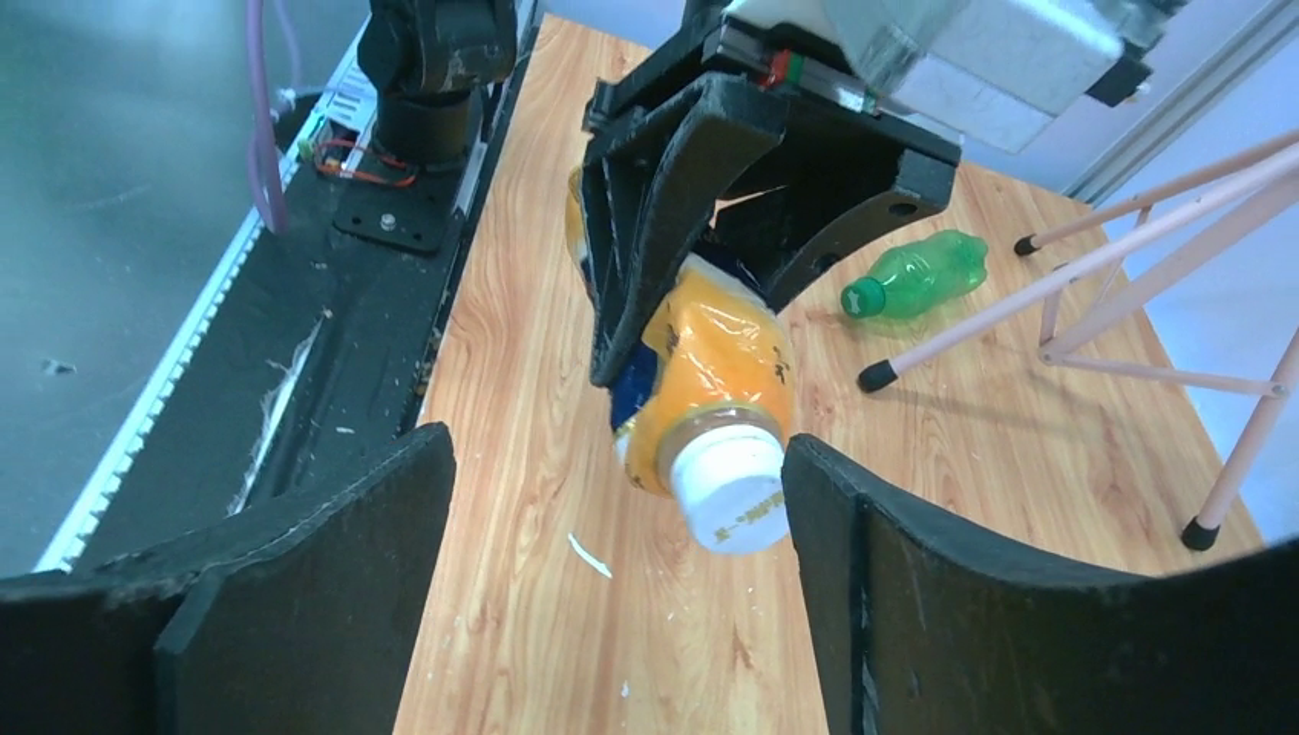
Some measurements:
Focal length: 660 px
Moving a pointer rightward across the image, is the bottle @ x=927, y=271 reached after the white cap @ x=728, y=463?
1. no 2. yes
2. yes
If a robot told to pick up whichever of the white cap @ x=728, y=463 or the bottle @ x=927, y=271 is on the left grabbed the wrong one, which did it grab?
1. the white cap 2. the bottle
2. the bottle
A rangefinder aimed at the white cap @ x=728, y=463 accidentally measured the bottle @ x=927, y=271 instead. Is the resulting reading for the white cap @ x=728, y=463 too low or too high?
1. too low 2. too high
2. too high
